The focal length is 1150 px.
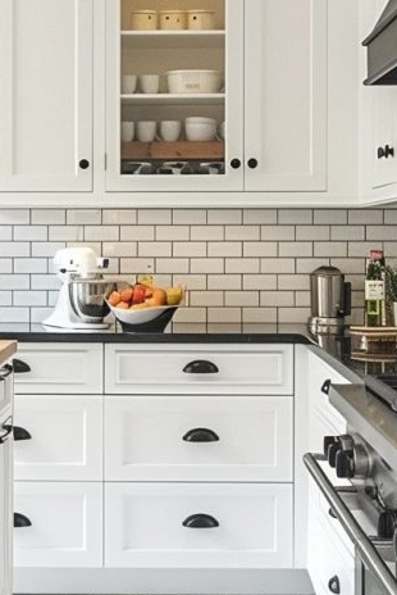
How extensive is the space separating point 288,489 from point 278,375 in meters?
0.40

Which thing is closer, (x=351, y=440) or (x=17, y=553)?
(x=351, y=440)

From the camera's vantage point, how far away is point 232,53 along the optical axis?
4326 millimetres

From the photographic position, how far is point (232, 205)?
4373 mm

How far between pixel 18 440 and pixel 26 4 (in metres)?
1.62

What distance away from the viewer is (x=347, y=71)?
4338mm

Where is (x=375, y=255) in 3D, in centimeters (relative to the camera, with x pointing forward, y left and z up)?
(415, -64, 15)

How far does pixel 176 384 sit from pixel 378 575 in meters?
2.15

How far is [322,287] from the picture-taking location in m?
4.37

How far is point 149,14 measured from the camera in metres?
4.36

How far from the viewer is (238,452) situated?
404cm

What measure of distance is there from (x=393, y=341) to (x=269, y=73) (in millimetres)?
1271

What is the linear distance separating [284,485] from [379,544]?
6.17ft

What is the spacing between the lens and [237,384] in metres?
4.03

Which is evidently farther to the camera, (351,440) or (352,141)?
(352,141)

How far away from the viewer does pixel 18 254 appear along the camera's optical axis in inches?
184

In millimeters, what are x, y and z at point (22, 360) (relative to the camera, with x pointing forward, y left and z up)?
(4027, 617, -222)

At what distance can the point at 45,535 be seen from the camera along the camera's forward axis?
404 cm

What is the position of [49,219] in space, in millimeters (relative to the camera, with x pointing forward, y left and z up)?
(4667, 605, 314)

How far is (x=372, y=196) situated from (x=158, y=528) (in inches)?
55.4

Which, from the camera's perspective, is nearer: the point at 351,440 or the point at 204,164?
the point at 351,440
